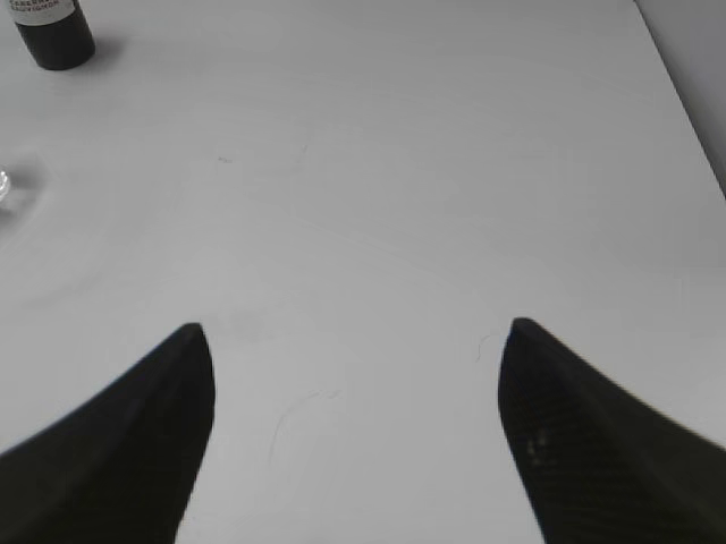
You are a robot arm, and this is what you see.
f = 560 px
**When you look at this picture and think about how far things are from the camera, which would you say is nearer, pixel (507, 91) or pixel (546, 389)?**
It's pixel (546, 389).

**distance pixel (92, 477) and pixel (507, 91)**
Looks like 20.1 in.

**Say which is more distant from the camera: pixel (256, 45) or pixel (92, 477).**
Pixel (256, 45) is further.

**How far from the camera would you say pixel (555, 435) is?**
Its depth is about 3.7 in.

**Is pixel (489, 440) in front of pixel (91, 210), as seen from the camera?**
Yes.

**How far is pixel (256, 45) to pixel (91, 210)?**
9.5 in

